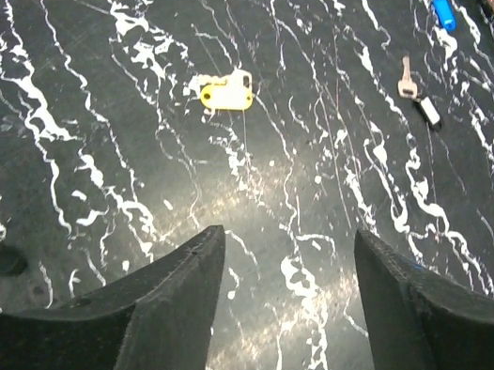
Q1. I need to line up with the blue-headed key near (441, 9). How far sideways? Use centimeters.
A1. 18.8 right

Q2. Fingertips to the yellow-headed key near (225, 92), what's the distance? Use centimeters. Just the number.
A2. 23.9

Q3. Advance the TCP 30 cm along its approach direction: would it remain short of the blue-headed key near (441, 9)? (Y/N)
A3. Y.

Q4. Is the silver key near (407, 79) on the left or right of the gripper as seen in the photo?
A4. right

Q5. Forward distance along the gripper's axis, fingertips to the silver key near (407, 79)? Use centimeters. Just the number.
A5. 29.1

